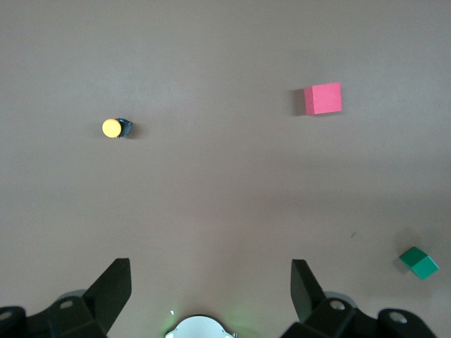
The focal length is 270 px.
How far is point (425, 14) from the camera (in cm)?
59.6
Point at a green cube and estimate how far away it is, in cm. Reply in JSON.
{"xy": [417, 260], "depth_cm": 66.7}
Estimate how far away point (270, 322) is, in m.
0.745
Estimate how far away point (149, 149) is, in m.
0.654
